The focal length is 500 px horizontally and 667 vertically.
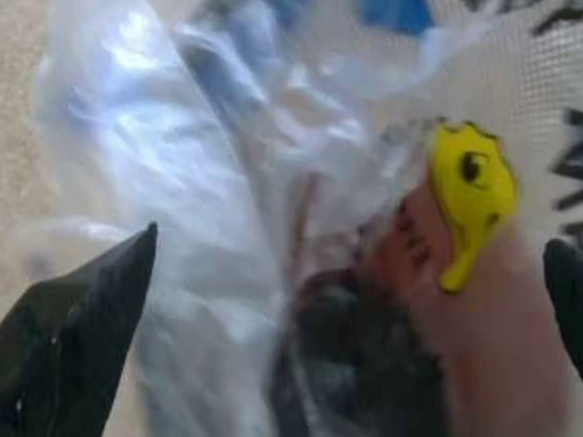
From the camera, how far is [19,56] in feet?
1.591

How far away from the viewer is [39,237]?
0.426 m

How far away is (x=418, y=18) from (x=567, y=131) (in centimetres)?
7.9

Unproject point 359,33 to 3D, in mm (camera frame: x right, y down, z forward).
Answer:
(33, -66, 241)

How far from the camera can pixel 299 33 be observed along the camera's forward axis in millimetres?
238

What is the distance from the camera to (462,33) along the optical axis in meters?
0.232

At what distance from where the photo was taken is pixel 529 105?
0.760 feet

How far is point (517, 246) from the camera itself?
10.02 inches

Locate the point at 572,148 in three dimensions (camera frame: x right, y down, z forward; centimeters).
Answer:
(13.0, -2.4, 22.6)

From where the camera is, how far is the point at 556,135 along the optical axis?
230 mm

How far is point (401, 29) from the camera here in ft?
0.781

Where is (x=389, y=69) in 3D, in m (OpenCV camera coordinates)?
(0.049, -0.055, 0.247)

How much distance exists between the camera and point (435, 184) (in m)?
0.272
